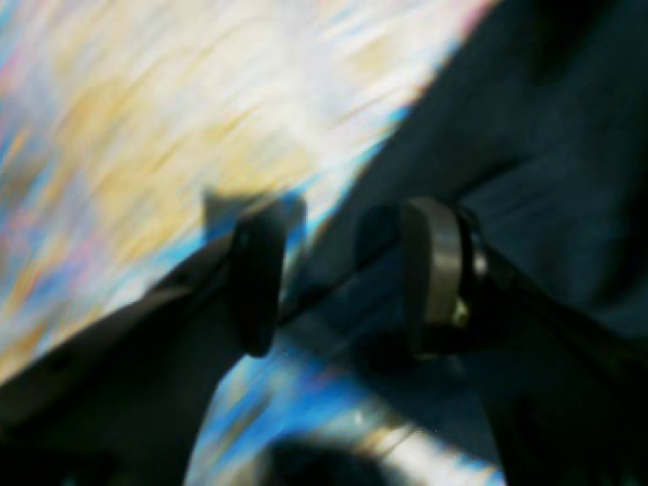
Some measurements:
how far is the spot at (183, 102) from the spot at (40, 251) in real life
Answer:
I get 85 mm.
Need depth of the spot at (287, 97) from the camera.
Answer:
The depth is 147 mm.
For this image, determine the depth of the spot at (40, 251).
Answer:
The camera is 159 mm from the spot at (40, 251).
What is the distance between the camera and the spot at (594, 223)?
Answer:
About 143 mm from the camera.
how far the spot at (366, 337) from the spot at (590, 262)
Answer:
Close to 96 mm.
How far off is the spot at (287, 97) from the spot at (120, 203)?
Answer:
80 mm or so.
